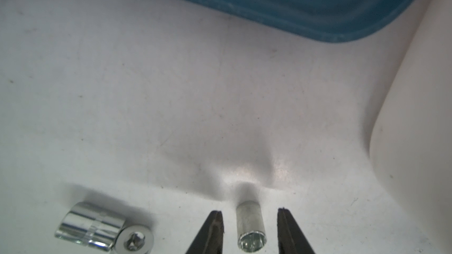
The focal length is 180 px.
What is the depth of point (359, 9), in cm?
7.3
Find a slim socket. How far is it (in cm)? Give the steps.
Location: (249, 227)
Edge pixels: (237, 227), (264, 225)
Size in pixels = sqrt((264 - 237)^2 + (227 - 225)^2) = 27 px
Real size ≈ 1.5 cm
Depth = focal length * real size / size in pixels = 180 * 1.5 / 27 = 10.0 cm
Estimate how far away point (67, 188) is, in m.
0.091
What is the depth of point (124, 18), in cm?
6.8
